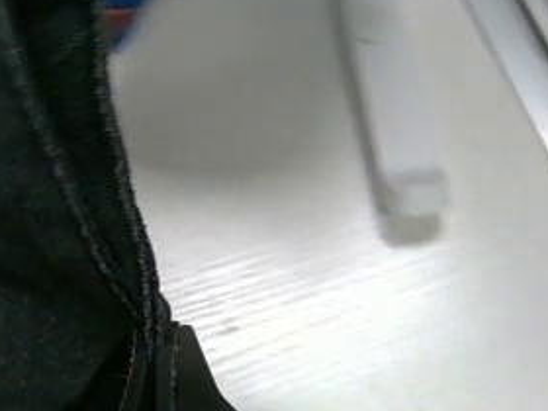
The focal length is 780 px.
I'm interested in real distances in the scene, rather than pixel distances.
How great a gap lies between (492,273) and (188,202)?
0.152m

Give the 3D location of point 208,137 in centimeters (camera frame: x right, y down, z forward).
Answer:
(-3.5, -3.5, 40.9)

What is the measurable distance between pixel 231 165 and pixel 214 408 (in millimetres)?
306

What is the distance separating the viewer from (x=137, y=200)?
0.396 metres

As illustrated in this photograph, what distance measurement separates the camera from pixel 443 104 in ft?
1.347

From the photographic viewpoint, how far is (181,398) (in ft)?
0.339

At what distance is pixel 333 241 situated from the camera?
0.387m

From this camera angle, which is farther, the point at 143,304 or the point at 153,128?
the point at 153,128

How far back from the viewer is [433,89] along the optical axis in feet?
1.356

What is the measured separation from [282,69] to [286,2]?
43mm

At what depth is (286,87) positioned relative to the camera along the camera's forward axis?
420mm

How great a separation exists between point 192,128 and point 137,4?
0.101 meters

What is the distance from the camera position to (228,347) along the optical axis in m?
0.366

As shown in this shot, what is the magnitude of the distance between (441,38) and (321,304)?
0.523ft

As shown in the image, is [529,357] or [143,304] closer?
[143,304]

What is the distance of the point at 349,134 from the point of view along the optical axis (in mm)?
408

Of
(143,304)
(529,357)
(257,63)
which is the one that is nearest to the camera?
(143,304)

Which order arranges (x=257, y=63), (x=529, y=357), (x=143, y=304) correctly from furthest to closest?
1. (x=257, y=63)
2. (x=529, y=357)
3. (x=143, y=304)

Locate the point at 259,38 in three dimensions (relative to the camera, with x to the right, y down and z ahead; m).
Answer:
(-0.009, -0.092, 0.432)

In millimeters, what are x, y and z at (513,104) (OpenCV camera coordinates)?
(122, -51, 417)

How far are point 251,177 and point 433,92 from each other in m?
0.103

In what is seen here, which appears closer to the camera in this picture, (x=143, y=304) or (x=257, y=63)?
(x=143, y=304)

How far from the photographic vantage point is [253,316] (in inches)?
14.66
